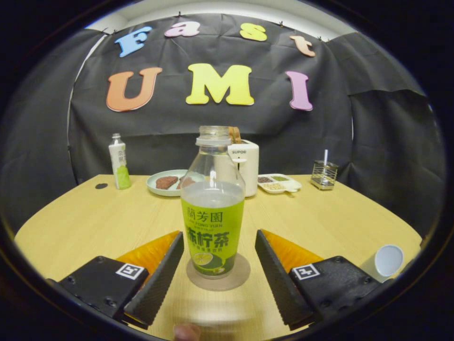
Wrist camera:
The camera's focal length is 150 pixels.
How wide is the bottle @ x=212, y=187 where the fingers would close on it? Tell me briefly.
About 5.5 cm.
Which of these is closer to the viewer: the round coaster @ x=221, y=284 or the bottle @ x=212, y=187? Tell me briefly.
Looks like the bottle.
Between the white appliance @ x=244, y=152 and the small divided dish @ x=275, y=183, which is at greater depth? Tell me briefly.
The farther one is the small divided dish.
